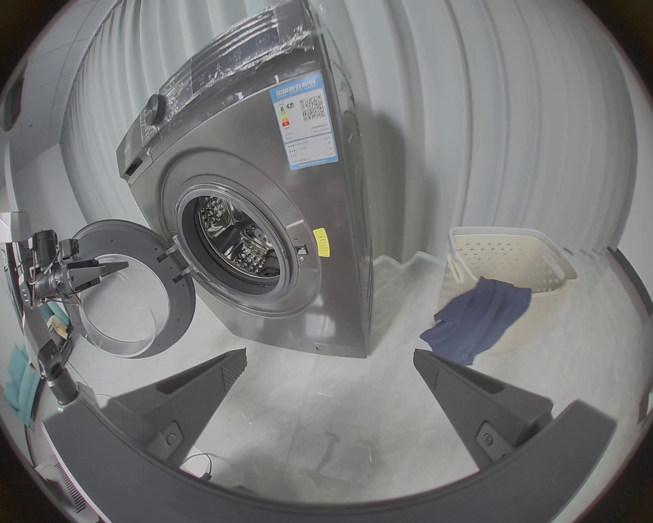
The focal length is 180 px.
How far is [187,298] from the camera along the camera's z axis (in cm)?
46.0

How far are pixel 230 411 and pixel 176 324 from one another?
0.367 m

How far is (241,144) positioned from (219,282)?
400mm

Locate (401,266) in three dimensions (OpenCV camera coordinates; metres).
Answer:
(0.396, 0.027, 0.907)

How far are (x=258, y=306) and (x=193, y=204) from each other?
32.6cm

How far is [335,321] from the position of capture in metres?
0.440

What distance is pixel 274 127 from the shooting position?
0.193 meters

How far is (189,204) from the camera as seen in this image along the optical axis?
0.344 metres

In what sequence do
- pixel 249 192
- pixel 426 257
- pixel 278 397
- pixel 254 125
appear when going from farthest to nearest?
pixel 426 257, pixel 278 397, pixel 249 192, pixel 254 125

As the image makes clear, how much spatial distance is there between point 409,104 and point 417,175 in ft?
0.922

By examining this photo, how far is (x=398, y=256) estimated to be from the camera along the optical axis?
89.9 centimetres

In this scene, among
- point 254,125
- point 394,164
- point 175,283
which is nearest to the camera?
point 254,125

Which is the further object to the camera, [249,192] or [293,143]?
[249,192]

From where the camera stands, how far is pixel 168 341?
449 mm

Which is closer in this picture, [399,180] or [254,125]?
[254,125]

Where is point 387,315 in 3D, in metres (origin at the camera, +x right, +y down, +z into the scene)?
(0.248, 0.222, 0.698)

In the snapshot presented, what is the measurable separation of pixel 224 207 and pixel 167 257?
1.105 feet

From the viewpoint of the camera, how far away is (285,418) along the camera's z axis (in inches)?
17.92

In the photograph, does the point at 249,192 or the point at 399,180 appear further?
the point at 399,180

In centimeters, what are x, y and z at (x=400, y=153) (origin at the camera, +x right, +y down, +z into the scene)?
(28.2, -41.1, 59.1)

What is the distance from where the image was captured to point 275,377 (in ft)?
1.886

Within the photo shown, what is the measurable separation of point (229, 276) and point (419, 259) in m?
0.909

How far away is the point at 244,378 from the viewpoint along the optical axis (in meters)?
0.581
